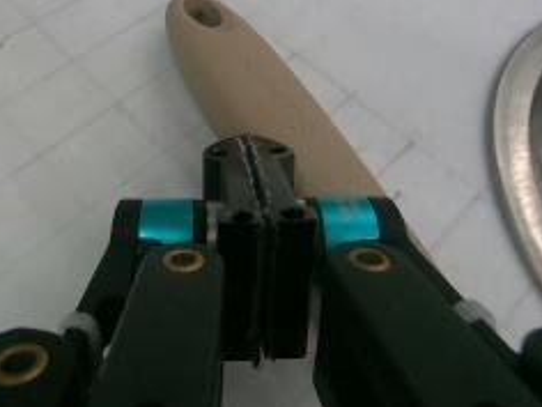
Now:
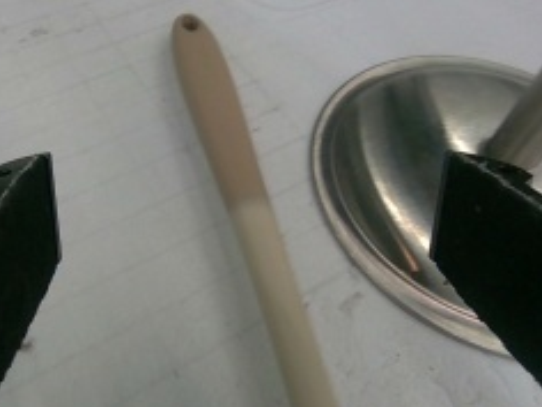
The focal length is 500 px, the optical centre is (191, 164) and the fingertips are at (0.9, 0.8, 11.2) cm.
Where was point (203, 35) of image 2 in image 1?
[236, 31]
